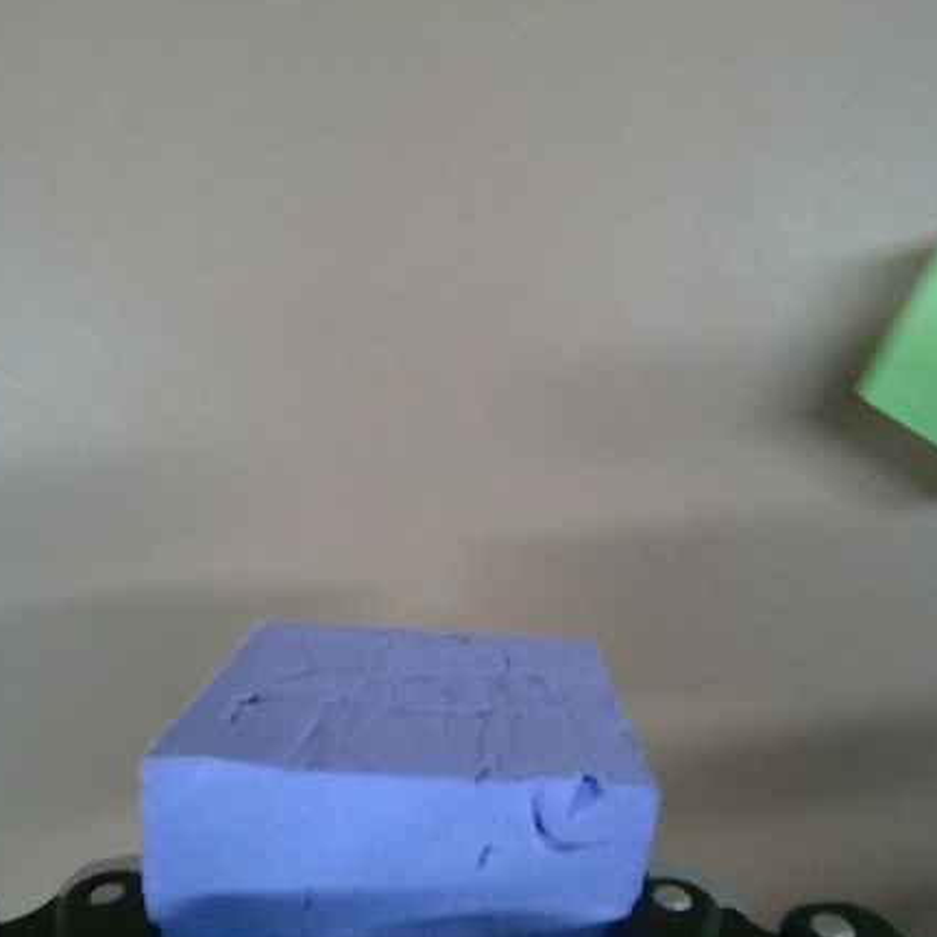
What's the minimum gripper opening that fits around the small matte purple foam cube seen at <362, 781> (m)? 0.063 m or so.
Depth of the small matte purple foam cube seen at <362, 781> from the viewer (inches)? About 3.9 in.
